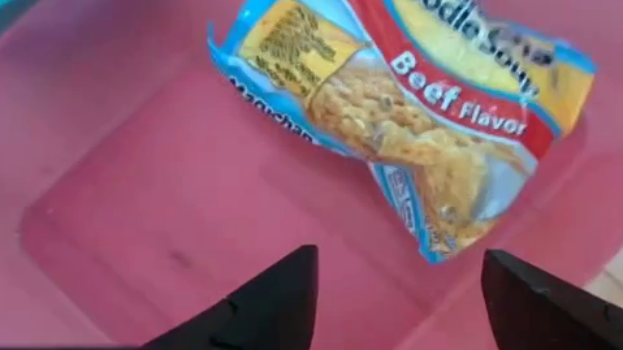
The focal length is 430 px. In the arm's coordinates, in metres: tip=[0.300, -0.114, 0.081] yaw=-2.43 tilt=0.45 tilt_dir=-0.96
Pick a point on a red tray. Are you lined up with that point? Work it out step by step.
Red tray: at (135, 191)
Where the gripper would land: (375, 251)
Gap right in the image: about -0.112 m
Gap up in the image: about 0.028 m
Image right, in the arm's axes = (cos(yaw), sin(yaw)) = (cos(-2.43), sin(-2.43)) = (-0.757, -0.653)
Image up, in the arm's axes = (-sin(yaw), cos(yaw)) = (0.653, -0.757)
Move = gap right * image right + gap up * image up = -0.112 * (-0.757, -0.653) + 0.028 * (0.653, -0.757) = (0.103, 0.052) m
New position = tip + move = (0.300, -0.114) + (0.103, 0.052) = (0.403, -0.062) m
Distance to move = sqrt(0.103^2 + 0.052^2) = 0.115 m
Lined up (within 0.02 m)? 0.115 >= 0.02, so no
